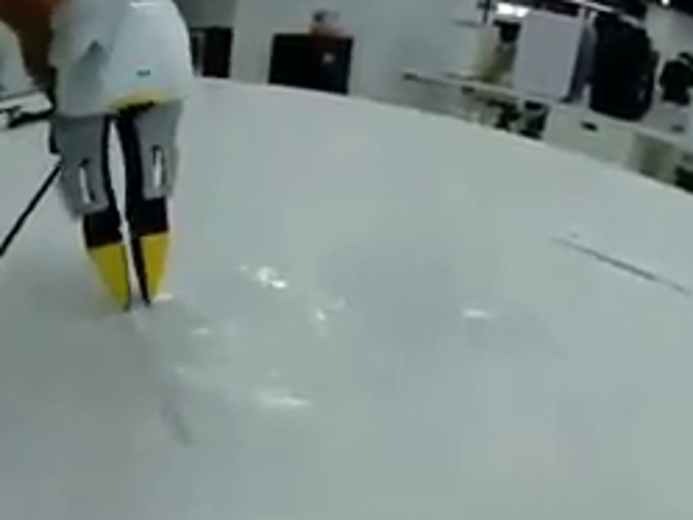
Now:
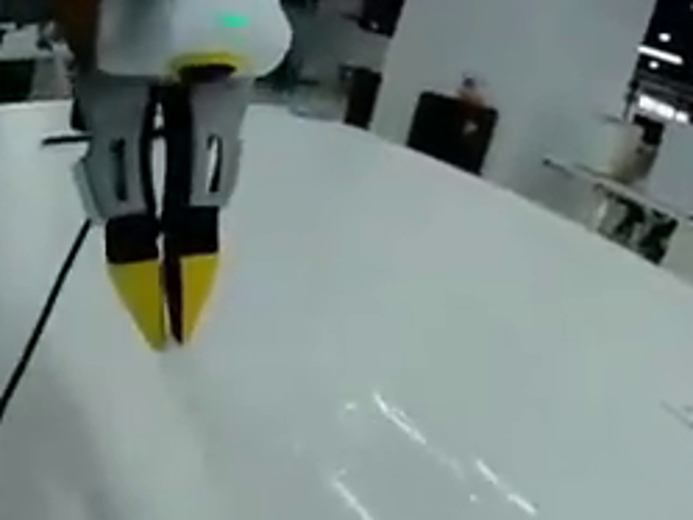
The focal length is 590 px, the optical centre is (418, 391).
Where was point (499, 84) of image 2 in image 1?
[350, 14]
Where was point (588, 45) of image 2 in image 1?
out of view
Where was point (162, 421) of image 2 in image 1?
[65, 339]
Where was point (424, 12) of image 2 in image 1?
out of view
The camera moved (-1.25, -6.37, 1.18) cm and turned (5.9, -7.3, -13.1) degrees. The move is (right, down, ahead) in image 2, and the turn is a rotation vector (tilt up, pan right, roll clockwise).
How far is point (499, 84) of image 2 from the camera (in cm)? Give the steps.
Match in image 1: (350, 14)
Lens distortion: too large to triangulate
Estimated depth ≈ 237.5 cm
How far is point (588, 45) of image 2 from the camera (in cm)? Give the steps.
Match in image 1: out of view, so can't triangulate
Estimated depth ≈ 239.4 cm
